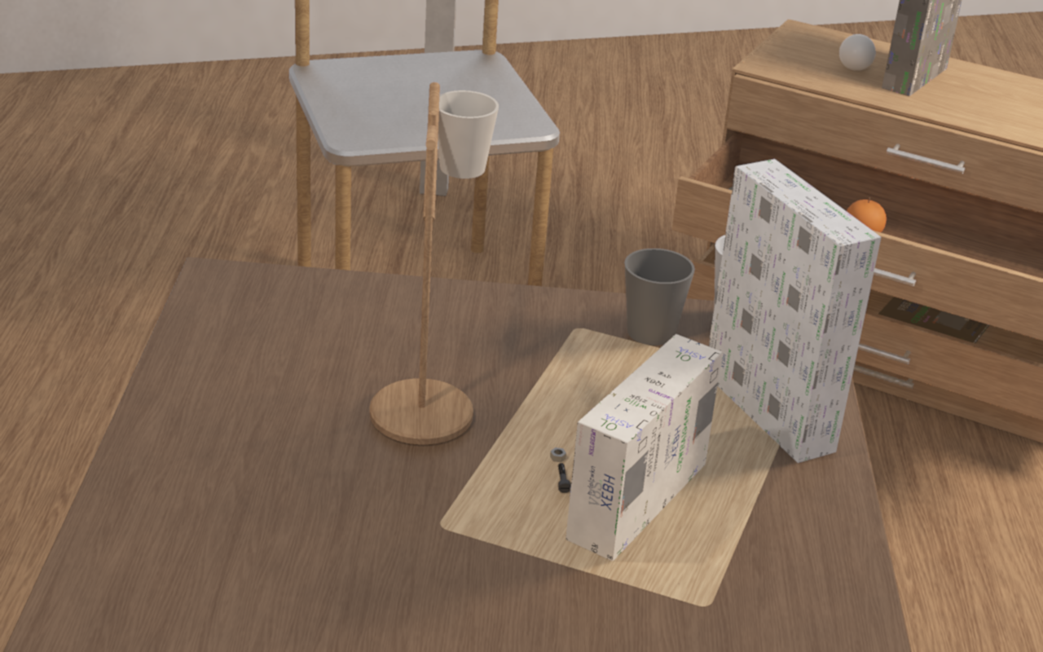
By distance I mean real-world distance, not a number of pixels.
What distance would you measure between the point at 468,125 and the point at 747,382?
453 mm

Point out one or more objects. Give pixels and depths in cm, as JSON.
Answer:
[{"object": "cup", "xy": [656, 293], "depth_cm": 200.6}]

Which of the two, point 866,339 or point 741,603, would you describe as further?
point 866,339

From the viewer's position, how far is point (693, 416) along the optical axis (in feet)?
5.761

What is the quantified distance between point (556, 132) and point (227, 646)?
1590 millimetres

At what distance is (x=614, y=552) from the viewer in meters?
1.692

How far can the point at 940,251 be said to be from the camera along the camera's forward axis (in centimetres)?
267.5

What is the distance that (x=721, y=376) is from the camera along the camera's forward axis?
6.484 ft

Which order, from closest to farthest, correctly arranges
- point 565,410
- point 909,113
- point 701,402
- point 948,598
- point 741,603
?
point 741,603, point 701,402, point 565,410, point 948,598, point 909,113

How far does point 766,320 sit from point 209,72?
8.726 ft

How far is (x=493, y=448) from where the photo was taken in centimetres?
185.1

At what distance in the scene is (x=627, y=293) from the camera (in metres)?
2.044

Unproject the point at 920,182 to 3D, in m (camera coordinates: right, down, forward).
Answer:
(0.736, -0.264, 2.963)

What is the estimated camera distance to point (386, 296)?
2.120 meters

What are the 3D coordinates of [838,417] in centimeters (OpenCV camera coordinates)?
(36.7, 10.6, 185.7)

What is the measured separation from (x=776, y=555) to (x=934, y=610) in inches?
38.68

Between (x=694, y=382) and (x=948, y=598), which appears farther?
(x=948, y=598)

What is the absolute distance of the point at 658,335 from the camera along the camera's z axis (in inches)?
80.70
